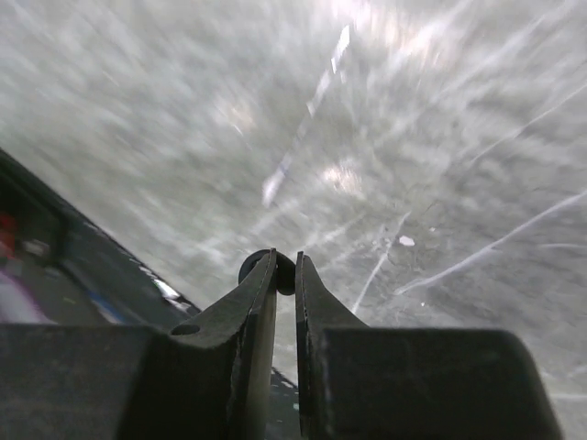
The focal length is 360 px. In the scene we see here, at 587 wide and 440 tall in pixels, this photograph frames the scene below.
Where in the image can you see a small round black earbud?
(248, 268)

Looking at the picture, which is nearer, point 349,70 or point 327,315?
point 327,315

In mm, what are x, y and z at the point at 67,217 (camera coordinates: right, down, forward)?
(-202, 0, 311)

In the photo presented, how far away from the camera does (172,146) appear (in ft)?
0.822

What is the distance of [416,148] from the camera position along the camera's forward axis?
0.189 metres

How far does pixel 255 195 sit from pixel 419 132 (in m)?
0.106

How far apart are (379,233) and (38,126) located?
29.5 centimetres

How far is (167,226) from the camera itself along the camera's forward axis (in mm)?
269

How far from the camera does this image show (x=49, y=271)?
334mm

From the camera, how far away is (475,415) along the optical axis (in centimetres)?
2.9

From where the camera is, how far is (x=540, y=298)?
0.181 meters

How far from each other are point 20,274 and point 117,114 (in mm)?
215

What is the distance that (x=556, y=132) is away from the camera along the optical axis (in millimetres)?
163

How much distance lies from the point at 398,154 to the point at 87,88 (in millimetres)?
236

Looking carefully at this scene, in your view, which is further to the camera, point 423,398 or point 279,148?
point 279,148

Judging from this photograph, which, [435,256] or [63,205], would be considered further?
[63,205]

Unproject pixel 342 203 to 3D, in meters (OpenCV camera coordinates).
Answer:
(0.025, -0.008, 0.212)

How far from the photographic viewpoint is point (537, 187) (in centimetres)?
17.1
